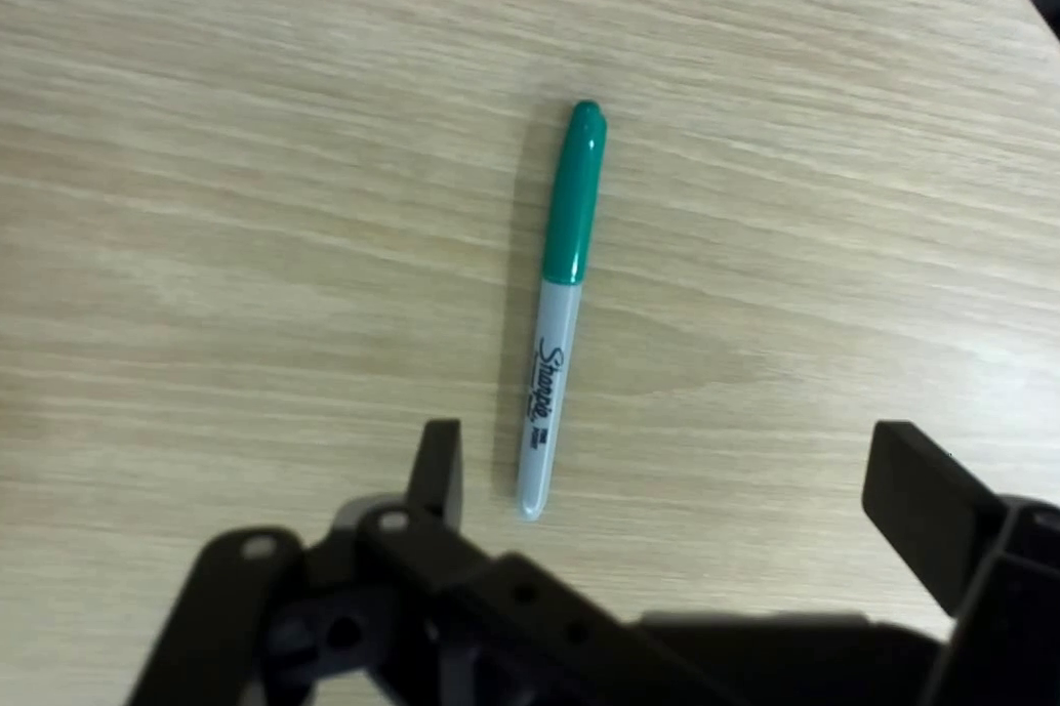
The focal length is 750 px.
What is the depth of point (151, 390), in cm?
22.5
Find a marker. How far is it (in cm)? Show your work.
Pixel: (559, 309)
Edge pixels: (525, 517), (588, 101)
Span in the image = √((588 - 525)² + (517 - 101)²) = 421 px
Real span ≈ 13.1 cm
Distance from the camera = focal length · real span / span in the image = 750 · 13.1 / 421 = 23.3 cm
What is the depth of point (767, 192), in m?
0.23
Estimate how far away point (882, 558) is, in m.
0.29
